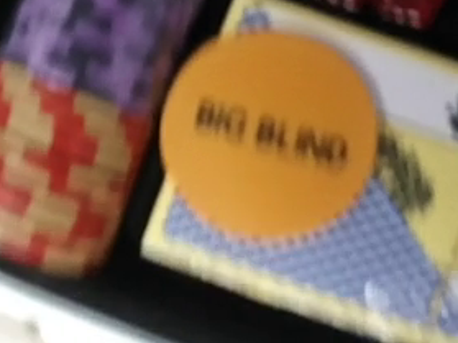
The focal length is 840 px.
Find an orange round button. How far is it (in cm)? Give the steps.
Position in the image: (268, 122)
Edges: (161, 135), (376, 135)
Apparent size = 376 - 161 = 215 px
True size ≈ 4.8 cm
Distance from the camera = focal length * true size / apparent size = 840 * 4.8 / 215 = 18.8 cm
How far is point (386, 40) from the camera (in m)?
0.192
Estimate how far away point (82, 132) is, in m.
0.172
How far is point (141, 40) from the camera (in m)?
0.177
